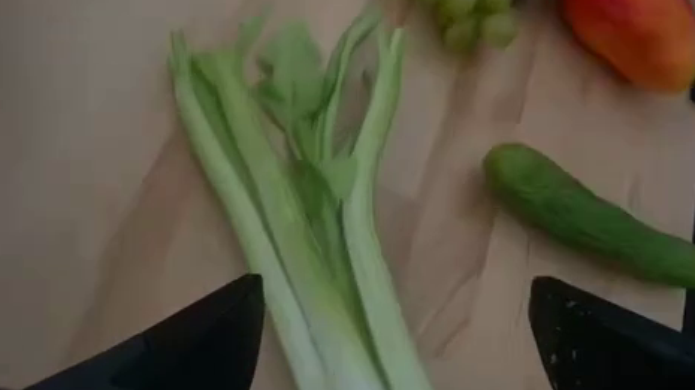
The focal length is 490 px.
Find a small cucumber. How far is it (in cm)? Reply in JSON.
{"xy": [541, 193], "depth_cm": 26.2}
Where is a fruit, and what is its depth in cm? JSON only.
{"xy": [628, 9], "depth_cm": 29.8}
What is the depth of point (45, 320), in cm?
20.8
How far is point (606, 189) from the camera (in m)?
0.318
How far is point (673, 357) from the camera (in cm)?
6.9
